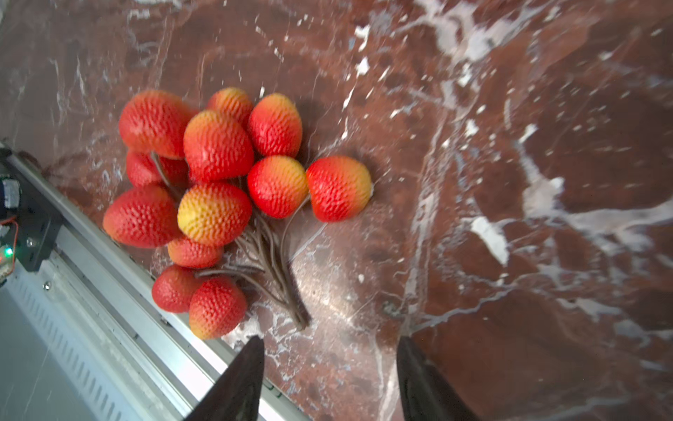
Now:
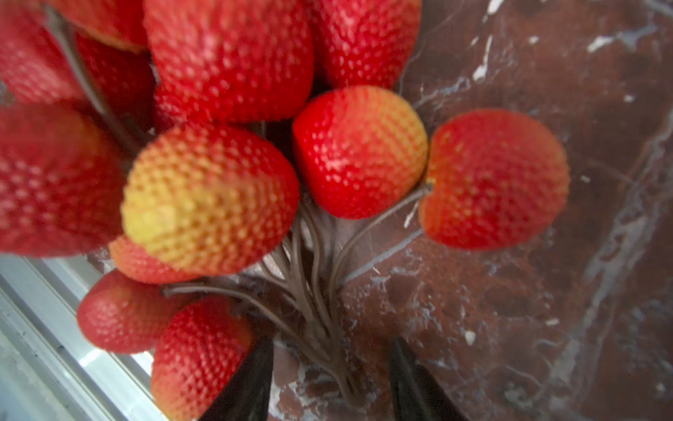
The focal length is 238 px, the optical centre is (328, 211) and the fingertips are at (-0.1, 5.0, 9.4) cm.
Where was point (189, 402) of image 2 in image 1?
[207, 320]
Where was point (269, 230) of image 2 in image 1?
[232, 220]
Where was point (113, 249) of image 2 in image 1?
[169, 250]
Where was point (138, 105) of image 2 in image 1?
[181, 179]
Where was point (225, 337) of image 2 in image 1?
[225, 288]
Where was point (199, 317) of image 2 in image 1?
[212, 282]
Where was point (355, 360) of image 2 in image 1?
[303, 305]
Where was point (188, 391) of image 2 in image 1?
[206, 314]
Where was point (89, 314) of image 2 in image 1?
[158, 288]
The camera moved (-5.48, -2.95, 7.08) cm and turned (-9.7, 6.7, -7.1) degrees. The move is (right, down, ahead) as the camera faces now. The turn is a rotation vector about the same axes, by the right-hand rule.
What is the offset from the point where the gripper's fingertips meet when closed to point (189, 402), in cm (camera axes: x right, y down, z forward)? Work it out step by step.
In image 1: (207, 320)
Lens distortion: small
Without the rotation = (207, 320) rotated by (9.7, -6.7, 7.1) degrees = (167, 263)
Shift in y = 263 - 402 = -139 px
Pixels from centre = 263 - 211 = 52 px
Depth = (focal length * move down - pixels from centre * move ahead) / shift = (238 * (-2.95) - 52 * 7.08) / (-139) = (-702.1 - 368.16) / (-139) = -1070.26 / (-139) = 7.7 cm
Right of the camera ≈ -4.5 cm
Down from the camera ≈ 5.8 cm
From the fingertips = (right, down, depth) - fingertips = (-4.5, 5.8, 7.7) - (-0.1, 5.0, 9.4) = (-4.4, 0.8, -1.7) cm
Between the fingers? maybe
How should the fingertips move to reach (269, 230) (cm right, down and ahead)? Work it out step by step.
In image 1: (232, 220)
Lens distortion: small
Without the rotation = (232, 220) rotated by (9.7, -6.7, 7.1) degrees = (199, 164)
Shift in x = 199 - 269 = -70 px
Pixels from centre = 199 - 328 = -129 px
Depth = (focal length * move right - pixels from centre * move ahead) / shift = (238 * (-5.48) - (-129) * 7.08) / (-70) = (-1304.24 - (-913.32)) / (-70) = -390.92 / (-70) = 5.6 cm
Right of the camera = (x - centre x) * depth / focal length = (269 - 328) * 5.6 / 238 = -1.4 cm
Down from the camera = (y - centre y) * depth / focal length = (230 - 211) * 5.6 / 238 = 0.4 cm
From the fingertips = (right, down, depth) - fingertips = (-1.4, 0.4, 5.6) - (-0.1, 5.0, 9.4) = (-1.3, -4.6, -3.8) cm
Between the fingers? no
